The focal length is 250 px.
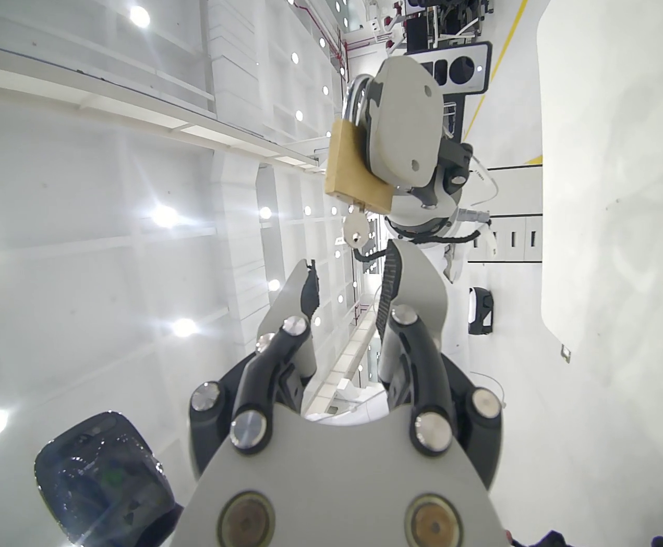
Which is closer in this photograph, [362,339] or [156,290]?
[156,290]

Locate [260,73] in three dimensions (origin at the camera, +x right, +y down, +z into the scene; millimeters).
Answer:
(-1097, -3092, 3584)

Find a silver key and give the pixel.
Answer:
(357, 229)

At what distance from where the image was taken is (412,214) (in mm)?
191

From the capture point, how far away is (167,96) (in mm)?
2598

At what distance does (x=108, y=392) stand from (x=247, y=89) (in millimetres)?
4042

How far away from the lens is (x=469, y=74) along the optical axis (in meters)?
0.166

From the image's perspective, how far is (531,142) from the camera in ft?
6.294

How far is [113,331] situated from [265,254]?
88.59 inches

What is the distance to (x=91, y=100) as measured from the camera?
1.900 m

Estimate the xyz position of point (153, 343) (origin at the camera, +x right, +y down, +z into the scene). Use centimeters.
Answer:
(-193.1, 76.5, 267.1)

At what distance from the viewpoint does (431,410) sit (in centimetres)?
6.1

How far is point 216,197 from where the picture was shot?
10.750 ft

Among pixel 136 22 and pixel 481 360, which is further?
pixel 481 360

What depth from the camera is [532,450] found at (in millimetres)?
2212

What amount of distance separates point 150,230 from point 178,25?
8.431ft

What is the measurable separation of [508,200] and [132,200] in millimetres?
3471

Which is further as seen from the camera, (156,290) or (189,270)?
(189,270)
